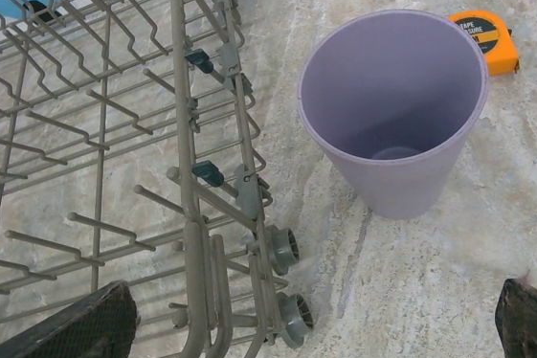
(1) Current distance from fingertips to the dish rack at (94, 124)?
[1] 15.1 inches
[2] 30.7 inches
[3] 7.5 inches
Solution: [1] 15.1 inches
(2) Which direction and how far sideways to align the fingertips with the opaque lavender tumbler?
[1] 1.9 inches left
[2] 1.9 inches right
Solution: [2] 1.9 inches right
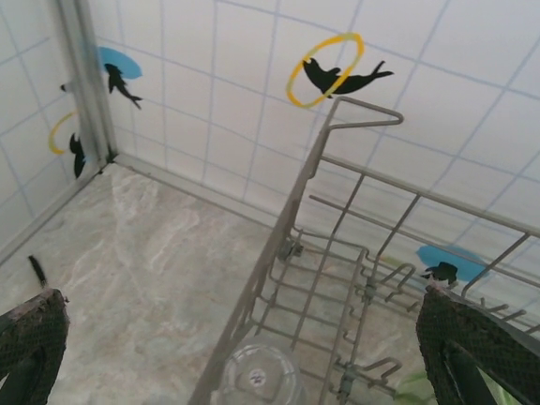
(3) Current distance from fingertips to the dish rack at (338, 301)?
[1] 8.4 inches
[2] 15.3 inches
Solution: [2] 15.3 inches
